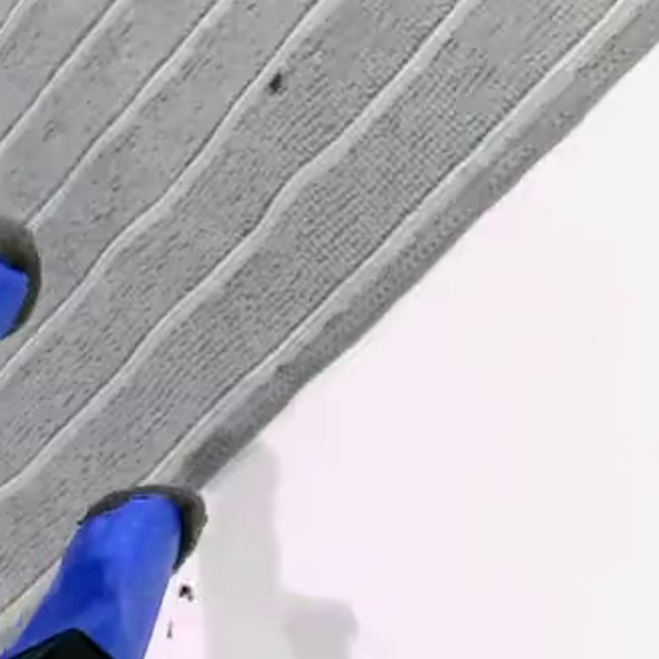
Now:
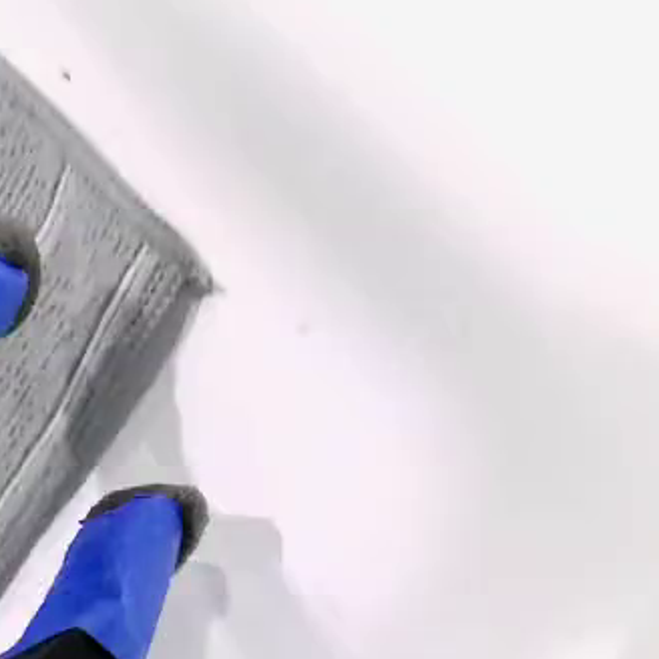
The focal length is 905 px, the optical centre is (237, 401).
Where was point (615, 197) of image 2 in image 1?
out of view
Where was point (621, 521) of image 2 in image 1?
out of view
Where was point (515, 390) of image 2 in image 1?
out of view
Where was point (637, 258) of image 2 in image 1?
out of view
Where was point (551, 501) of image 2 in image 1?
out of view
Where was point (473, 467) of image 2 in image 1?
out of view
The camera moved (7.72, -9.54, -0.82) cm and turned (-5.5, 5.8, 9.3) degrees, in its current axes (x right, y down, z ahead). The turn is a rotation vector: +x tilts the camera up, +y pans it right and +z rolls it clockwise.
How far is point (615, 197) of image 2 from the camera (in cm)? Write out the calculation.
In image 1: out of view, so can't triangulate
Depth: about 14.4 cm
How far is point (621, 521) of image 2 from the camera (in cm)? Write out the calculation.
In image 1: out of view, so can't triangulate
Depth: about 15.0 cm
